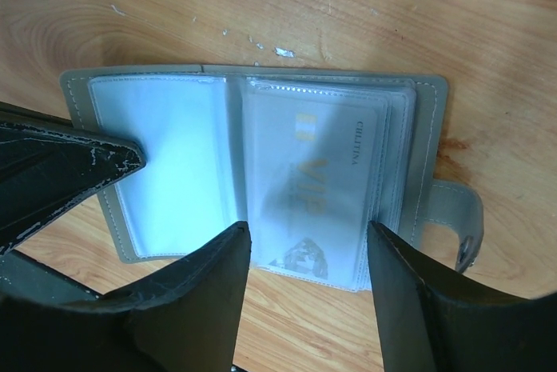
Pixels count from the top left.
Of the card holder @ (197,98) and the white credit card @ (312,131), the one with less distance to the fingertips is the white credit card.
